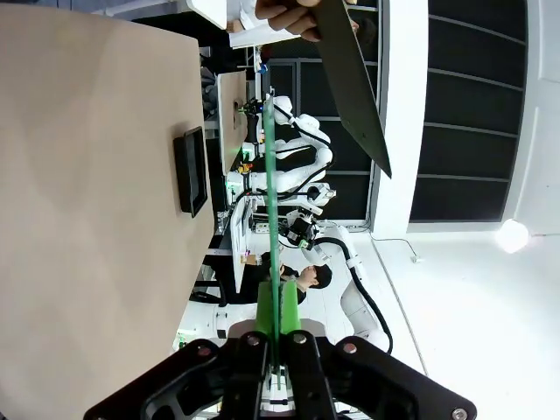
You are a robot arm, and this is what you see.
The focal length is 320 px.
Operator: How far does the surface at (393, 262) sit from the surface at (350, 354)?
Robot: 4.79 m
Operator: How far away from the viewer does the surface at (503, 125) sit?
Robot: 4.42 m
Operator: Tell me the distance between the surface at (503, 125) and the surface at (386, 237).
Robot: 2.98 m
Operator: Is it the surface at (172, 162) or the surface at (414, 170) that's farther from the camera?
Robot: the surface at (414, 170)
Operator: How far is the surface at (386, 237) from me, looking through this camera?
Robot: 5.24 m
